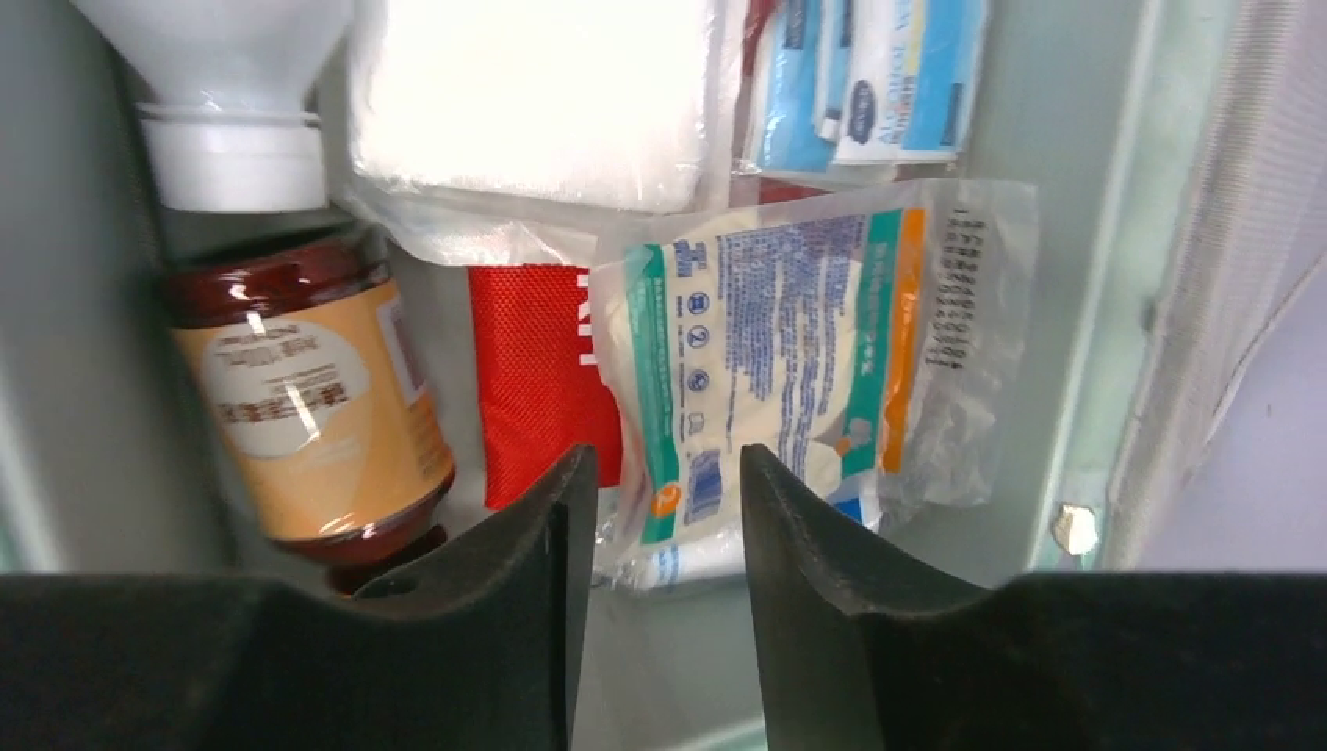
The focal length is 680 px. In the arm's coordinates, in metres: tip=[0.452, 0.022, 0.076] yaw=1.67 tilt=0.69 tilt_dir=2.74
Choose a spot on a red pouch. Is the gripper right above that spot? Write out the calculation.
Red pouch: at (545, 398)
Where the gripper would land: (648, 434)
Offset right in the image ≈ -0.020 m
Offset up in the image ≈ 0.004 m
Image right, in the arm's axes = (cos(yaw), sin(yaw)) = (cos(1.67), sin(1.67)) = (-0.099, 0.995)
Image up, in the arm's axes = (-sin(yaw), cos(yaw)) = (-0.995, -0.099)
Move = offset right × image right + offset up × image up = -0.020 × (-0.099, 0.995) + 0.004 × (-0.995, -0.099) = (-0.002, -0.020) m
Target = tip + move = (0.452, 0.022) + (-0.002, -0.020) = (0.450, 0.002) m
Length of the move = √((-0.002)² + (-0.020)²) = 0.02010 m
Lined up (within 0.02 m)? 0.02010 ≥ 0.02, so no
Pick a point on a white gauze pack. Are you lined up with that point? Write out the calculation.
White gauze pack: at (812, 321)
Where the gripper would land: (648, 434)
Offset right in the image ≈ 0.046 m
Offset up in the image ≈ 0.023 m
Image right, in the arm's axes = (cos(yaw), sin(yaw)) = (cos(1.67), sin(1.67)) = (-0.099, 0.995)
Image up, in the arm's axes = (-sin(yaw), cos(yaw)) = (-0.995, -0.099)
Move = offset right × image right + offset up × image up = 0.046 × (-0.099, 0.995) + 0.023 × (-0.995, -0.099) = (-0.027, 0.043) m
Target = tip + move = (0.452, 0.022) + (-0.027, 0.043) = (0.425, 0.065) m
Length of the move = √((-0.027)² + 0.043²) = 0.051 m
Lined up (within 0.02 m)? 0.051 ≥ 0.02, so no
